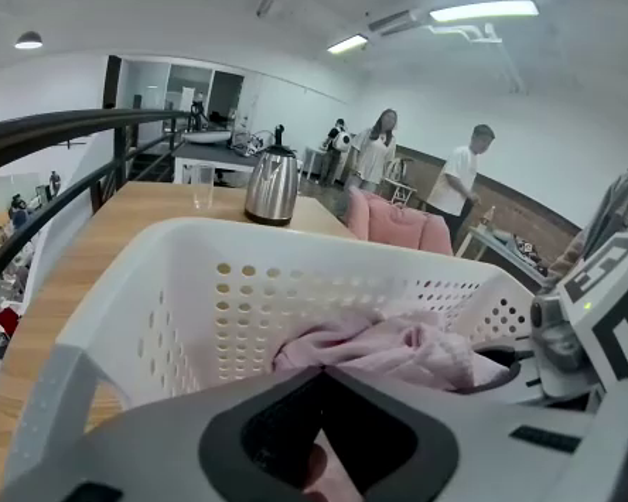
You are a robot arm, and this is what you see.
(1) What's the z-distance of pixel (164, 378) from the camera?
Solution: 0.09 m.
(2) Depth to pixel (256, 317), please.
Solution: 0.15 m.
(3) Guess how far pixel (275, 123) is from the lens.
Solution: 4.73 m.
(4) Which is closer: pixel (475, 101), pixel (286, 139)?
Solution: Pixel (475, 101).
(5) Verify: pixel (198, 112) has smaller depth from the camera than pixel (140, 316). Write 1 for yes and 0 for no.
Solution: 0
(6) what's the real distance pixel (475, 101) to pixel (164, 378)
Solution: 4.29 m.
